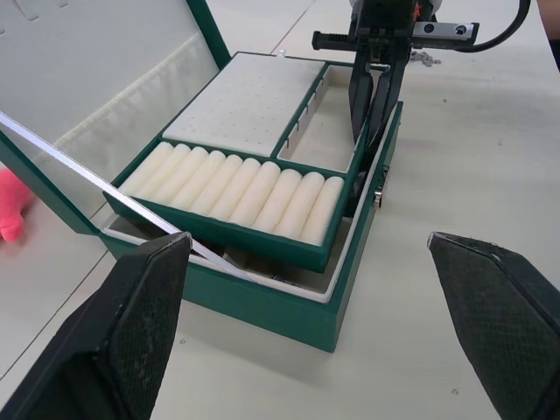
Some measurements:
### what is distance of point (x=150, y=136) to the camera
29.0 centimeters

### what is distance of point (x=271, y=284) to the camera
18.8 centimeters

### what is distance of the green tray at pixel (x=262, y=247) to the camera
20.7 centimeters

### what is distance of point (x=192, y=184) to the camera
24.0 centimeters

### what is distance of point (x=335, y=131) to the camera
28.6 centimeters

### what is distance of point (x=360, y=320) to the camera
23.3 centimeters

### is point (x=381, y=82) nearer to camera compared to point (x=163, y=16)
Reply YES or NO.
YES

